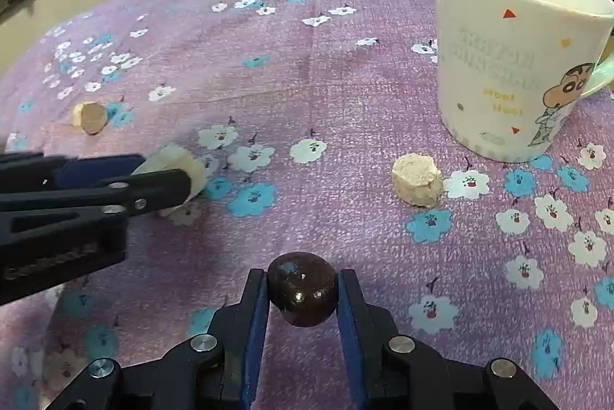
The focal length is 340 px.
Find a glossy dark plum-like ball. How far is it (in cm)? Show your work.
Location: (302, 282)
Endpoints: (302, 251), (302, 326)
Span in the image = 326 - 251 = 75 px
Physical span ≈ 2.7 cm
Depth = focal length * physical span / span in the image = 340 * 2.7 / 75 = 12.2 cm
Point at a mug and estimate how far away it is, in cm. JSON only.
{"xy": [523, 29], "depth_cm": 10.3}
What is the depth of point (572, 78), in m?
0.111
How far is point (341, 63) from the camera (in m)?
0.248
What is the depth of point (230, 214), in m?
0.181
